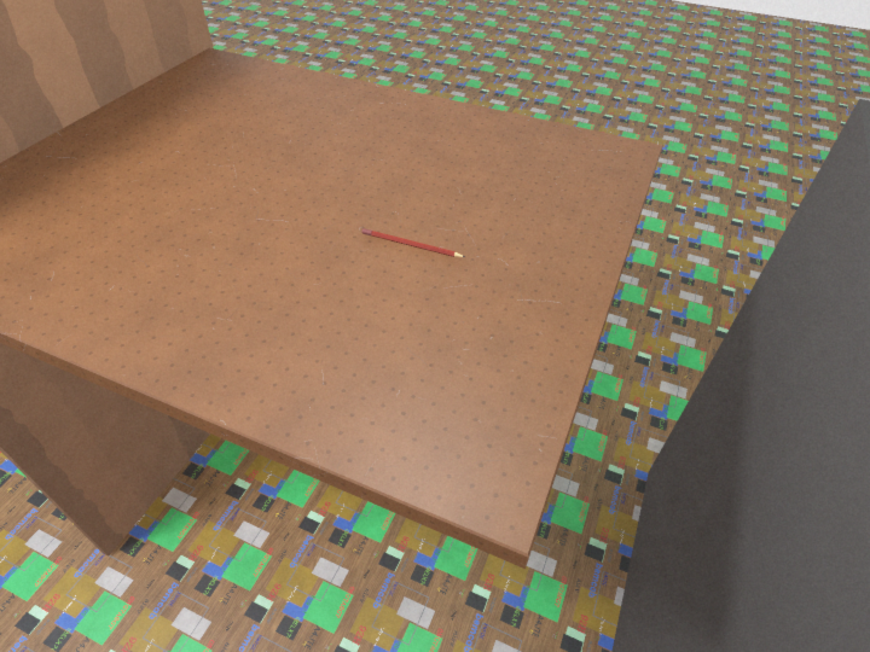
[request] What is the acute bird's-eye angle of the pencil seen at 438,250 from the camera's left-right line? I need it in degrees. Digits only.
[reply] 21
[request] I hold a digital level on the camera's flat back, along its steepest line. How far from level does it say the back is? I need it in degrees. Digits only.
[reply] 43
